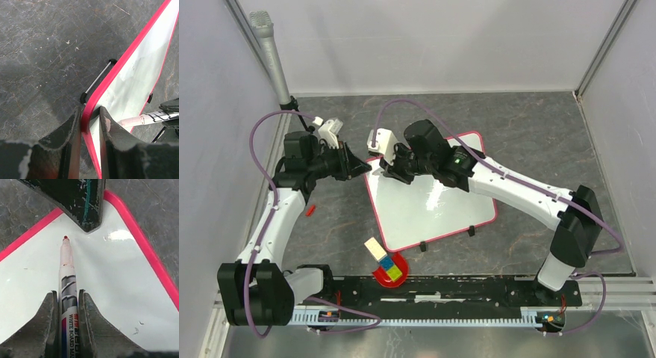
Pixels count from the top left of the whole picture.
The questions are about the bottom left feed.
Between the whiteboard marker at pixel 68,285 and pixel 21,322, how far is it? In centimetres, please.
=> 9.7
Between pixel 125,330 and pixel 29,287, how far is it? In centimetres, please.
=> 8.0
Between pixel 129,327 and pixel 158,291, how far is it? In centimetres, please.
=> 3.3
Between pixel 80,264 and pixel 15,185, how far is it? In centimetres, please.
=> 23.1
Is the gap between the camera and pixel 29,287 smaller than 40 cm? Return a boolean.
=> true
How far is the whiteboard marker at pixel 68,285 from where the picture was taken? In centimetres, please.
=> 15.1
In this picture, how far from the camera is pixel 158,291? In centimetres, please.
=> 18.3
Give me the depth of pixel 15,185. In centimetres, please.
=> 37.8
